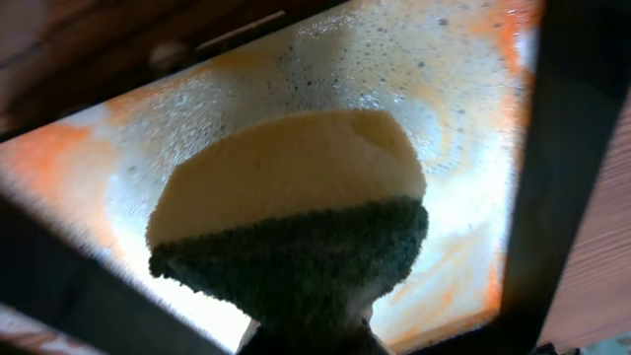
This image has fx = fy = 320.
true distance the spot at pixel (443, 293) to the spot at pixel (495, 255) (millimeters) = 41
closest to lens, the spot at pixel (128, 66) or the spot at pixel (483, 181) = spot at pixel (128, 66)
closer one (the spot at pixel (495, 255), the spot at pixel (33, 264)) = spot at pixel (33, 264)
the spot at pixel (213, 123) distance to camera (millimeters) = 104
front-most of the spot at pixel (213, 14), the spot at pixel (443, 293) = spot at pixel (213, 14)
